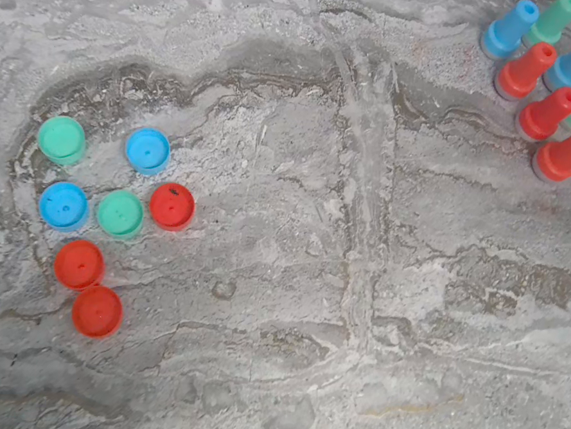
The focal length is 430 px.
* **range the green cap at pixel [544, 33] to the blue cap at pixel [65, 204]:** 354mm.
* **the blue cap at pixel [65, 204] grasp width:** 27mm.
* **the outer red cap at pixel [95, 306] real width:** 26mm.
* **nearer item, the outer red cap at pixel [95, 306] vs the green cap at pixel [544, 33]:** The outer red cap.
